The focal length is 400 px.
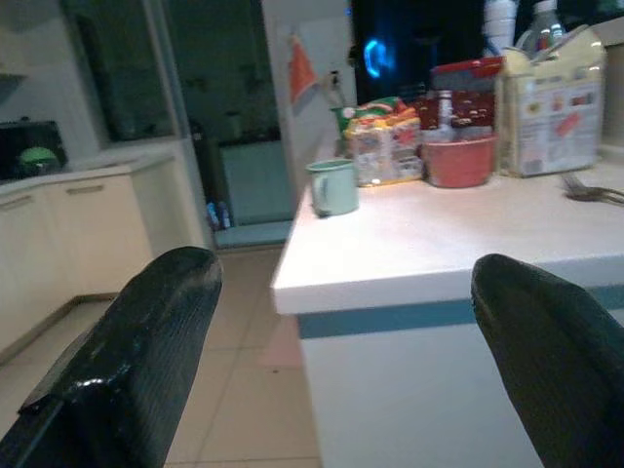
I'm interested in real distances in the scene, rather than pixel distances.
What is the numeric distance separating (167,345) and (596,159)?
84.1 cm

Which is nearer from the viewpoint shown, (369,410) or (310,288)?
(310,288)

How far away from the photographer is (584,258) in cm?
38.6

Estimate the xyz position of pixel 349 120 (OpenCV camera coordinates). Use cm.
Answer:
(6.8, -24.0, 84.3)

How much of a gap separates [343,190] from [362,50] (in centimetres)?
43.1

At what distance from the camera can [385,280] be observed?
0.407m

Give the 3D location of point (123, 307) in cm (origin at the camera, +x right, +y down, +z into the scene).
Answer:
(-3.4, 1.3, 6.9)

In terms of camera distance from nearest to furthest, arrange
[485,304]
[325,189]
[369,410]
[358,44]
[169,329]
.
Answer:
[169,329] → [485,304] → [369,410] → [325,189] → [358,44]

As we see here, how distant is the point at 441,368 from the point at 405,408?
0.234ft

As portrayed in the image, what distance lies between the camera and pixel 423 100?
2.641ft

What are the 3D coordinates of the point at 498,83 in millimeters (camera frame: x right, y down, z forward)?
(323, -268, 706)

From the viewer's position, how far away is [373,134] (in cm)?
76.6

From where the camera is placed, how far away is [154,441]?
0.220 ft

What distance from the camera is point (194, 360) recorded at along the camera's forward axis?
0.279 feet

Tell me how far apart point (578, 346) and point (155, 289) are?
72 mm

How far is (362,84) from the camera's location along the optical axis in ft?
2.972

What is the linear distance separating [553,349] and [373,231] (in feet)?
1.564

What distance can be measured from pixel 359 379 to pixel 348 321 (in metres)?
0.081

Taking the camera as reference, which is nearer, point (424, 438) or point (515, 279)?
point (515, 279)

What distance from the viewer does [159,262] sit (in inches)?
3.35

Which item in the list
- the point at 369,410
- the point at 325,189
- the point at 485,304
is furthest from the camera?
the point at 325,189

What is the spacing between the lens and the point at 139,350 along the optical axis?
6.1 cm

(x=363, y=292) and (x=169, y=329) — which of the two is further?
(x=363, y=292)
